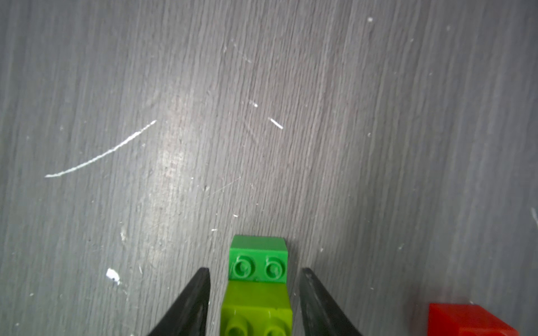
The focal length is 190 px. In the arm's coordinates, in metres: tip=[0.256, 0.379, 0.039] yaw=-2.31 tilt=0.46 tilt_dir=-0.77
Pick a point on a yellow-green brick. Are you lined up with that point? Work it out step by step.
Yellow-green brick: pixel (256, 308)
Where the gripper would land: (261, 274)
Offset right in the picture ≈ -0.002 m
Offset up in the picture ≈ -0.006 m
Picture right, in the arm's axes = (cos(yaw), sin(yaw)) = (cos(-2.31), sin(-2.31)) = (-0.674, -0.739)
Picture up, in the arm's axes = (-sin(yaw), cos(yaw)) = (0.739, -0.674)
Move = offset right · picture right + offset up · picture up = -0.002 · (-0.674, -0.739) + (-0.006) · (0.739, -0.674) = (-0.003, 0.006) m
Target = tip + move = (0.256, 0.379) + (-0.003, 0.006) = (0.253, 0.385) m
Length of the move = √((-0.003)² + 0.006²) = 0.007 m
Lined up (within 0.02 m)? 0.007 < 0.02, so yes
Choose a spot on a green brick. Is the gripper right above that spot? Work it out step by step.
Green brick: pixel (257, 258)
Where the gripper would land: (261, 274)
Offset right in the picture ≈ -0.002 m
Offset up in the picture ≈ 0.006 m
Picture right, in the arm's axes = (cos(yaw), sin(yaw)) = (cos(-2.31), sin(-2.31)) = (-0.674, -0.739)
Picture up, in the arm's axes = (-sin(yaw), cos(yaw)) = (0.739, -0.674)
Move = offset right · picture right + offset up · picture up = -0.002 · (-0.674, -0.739) + 0.006 · (0.739, -0.674) = (0.006, -0.003) m
Target = tip + move = (0.256, 0.379) + (0.006, -0.003) = (0.262, 0.376) m
Length of the move = √(0.006² + (-0.003)²) = 0.007 m
Lined up (within 0.02 m)? 0.007 < 0.02, so yes
